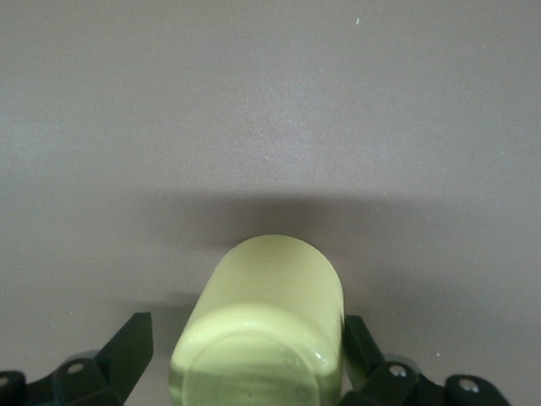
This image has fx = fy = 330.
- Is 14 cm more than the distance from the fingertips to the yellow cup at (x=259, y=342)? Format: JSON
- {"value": true}
